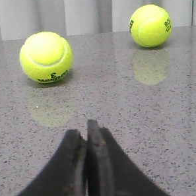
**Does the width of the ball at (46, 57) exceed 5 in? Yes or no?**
No.

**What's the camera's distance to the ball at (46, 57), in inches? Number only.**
15.6

